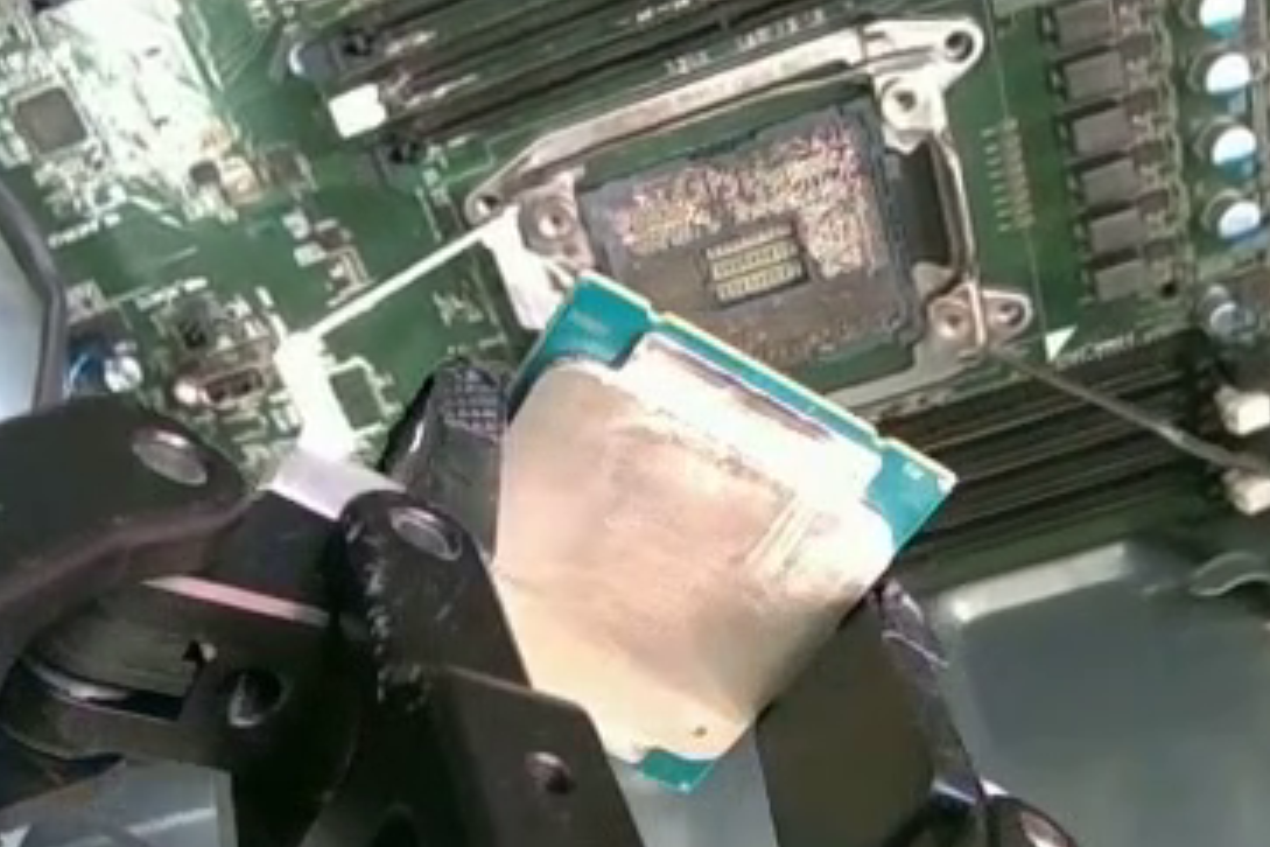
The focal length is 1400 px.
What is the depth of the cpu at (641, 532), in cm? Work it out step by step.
True size ≈ 4.0 cm
Edge pixels: (501, 453), (823, 636)
Apparent size = √((823 − 501)² + (636 − 453)²) = 370 px
Depth = focal length × true size ÷ apparent size = 1400 × 4.0 ÷ 370 = 15.1 cm
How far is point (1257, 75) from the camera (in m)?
0.26
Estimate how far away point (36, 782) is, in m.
0.10
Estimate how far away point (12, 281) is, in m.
0.30
